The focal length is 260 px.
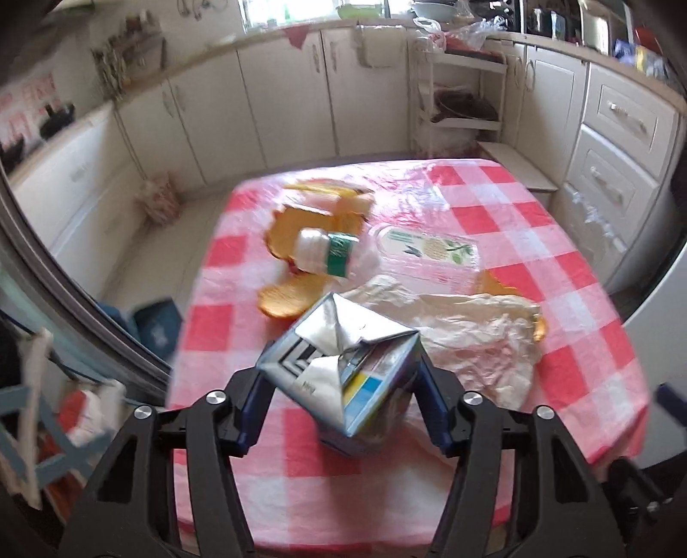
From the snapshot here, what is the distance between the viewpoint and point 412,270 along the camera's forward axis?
20.3 cm

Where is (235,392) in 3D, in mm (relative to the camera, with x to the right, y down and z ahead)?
(-37, 39, 81)

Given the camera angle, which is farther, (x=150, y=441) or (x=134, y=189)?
(x=134, y=189)

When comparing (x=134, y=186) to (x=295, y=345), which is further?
(x=134, y=186)

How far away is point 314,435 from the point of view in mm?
176

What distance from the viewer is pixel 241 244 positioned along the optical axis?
1.078 feet

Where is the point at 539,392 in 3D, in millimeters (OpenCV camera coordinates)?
(172, 99, 167)

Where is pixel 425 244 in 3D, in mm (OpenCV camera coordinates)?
(70, -29, 212)

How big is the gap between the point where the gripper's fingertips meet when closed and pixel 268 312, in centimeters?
11.8

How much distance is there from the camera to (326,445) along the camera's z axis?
167 millimetres

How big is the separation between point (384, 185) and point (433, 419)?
36.3 cm

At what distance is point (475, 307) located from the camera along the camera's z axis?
0.563 ft

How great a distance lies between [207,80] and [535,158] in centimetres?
143.0

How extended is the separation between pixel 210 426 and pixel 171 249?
128.0 centimetres

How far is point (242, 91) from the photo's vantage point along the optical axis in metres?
0.92

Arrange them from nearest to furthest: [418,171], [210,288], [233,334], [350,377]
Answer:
[350,377] < [233,334] < [210,288] < [418,171]

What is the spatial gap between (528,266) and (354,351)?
0.28 m

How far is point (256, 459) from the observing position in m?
0.16

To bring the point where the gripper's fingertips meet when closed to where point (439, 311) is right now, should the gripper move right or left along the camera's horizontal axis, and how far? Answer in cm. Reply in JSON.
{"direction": "right", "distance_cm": 6.8}

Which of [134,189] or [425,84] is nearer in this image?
[425,84]

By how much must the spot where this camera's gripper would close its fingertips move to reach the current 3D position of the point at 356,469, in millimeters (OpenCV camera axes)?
(10, 103, 25)

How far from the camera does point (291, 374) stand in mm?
86

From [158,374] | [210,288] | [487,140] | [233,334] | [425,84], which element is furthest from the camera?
[487,140]

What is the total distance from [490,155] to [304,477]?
1090 mm

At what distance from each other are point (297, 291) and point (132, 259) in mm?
1337

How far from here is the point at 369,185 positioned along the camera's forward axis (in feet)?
1.27

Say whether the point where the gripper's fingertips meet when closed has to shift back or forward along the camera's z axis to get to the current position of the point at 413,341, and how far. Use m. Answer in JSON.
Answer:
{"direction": "back", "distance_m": 0.039}
